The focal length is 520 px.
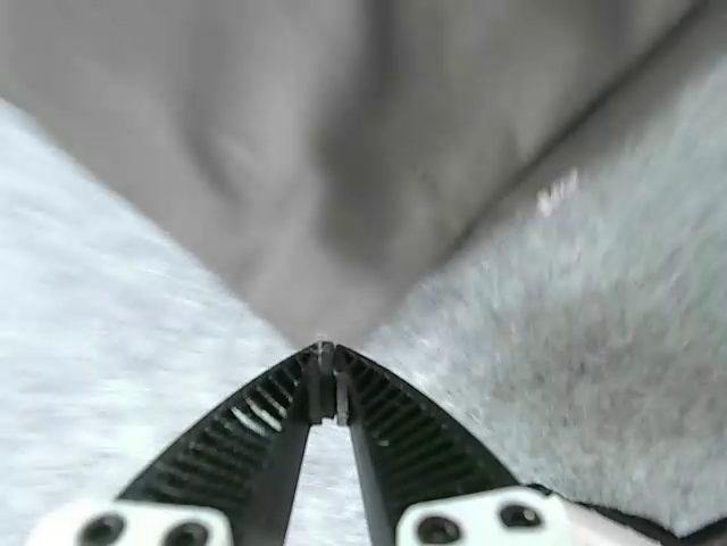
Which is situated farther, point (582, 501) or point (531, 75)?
point (582, 501)

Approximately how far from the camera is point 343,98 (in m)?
0.16

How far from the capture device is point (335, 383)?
120mm

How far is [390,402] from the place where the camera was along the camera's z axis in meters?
0.11

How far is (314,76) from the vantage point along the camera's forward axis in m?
0.16

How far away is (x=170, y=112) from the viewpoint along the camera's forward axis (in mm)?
172

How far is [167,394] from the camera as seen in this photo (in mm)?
206

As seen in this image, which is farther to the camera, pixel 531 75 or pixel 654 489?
pixel 654 489

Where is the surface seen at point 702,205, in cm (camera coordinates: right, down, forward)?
(11.1, -2.0, 16.4)

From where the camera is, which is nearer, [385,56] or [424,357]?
[385,56]

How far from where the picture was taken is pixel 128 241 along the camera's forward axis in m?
0.19

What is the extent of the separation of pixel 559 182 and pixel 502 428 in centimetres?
9.1

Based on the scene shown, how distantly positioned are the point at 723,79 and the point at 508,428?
13.2 centimetres

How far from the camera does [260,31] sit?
6.30 inches

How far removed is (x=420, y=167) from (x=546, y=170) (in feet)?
0.13

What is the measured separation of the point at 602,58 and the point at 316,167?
9.2 cm

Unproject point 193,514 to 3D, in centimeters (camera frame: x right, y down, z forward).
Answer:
(-2.2, 3.5, 7.4)

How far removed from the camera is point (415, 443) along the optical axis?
0.09 meters

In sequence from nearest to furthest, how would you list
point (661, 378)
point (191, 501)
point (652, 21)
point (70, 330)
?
point (191, 501) → point (652, 21) → point (661, 378) → point (70, 330)

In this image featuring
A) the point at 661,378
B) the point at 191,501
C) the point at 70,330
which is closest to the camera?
the point at 191,501

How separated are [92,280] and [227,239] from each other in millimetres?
56

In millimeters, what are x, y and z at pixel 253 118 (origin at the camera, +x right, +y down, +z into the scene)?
(-32, -49, 169)

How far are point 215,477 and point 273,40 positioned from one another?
0.13 metres
